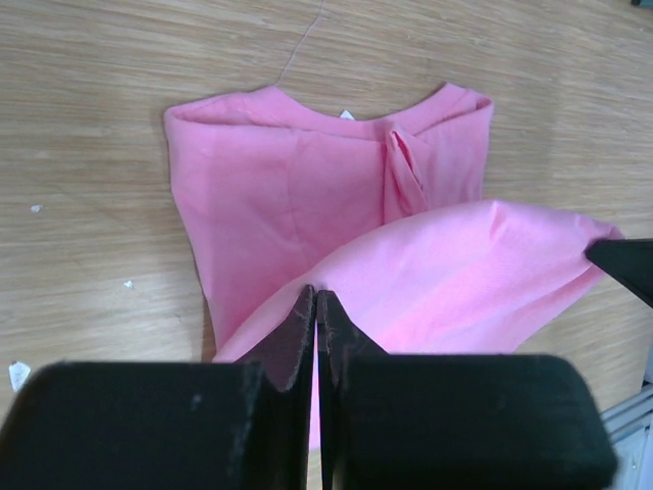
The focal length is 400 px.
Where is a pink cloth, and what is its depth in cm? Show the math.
Pixel: (296, 196)
Edges: (186, 226), (575, 213)
Span in the image = √((575 - 186)² + (226 - 213)²) = 389 px
True span ≈ 23.8 cm
Depth = focal length × true span / span in the image = 400 × 23.8 / 389 = 24.5 cm
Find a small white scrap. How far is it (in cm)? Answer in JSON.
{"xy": [18, 370], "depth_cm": 21.0}
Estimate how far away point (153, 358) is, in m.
0.244
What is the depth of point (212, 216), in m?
0.242
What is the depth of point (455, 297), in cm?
24.5
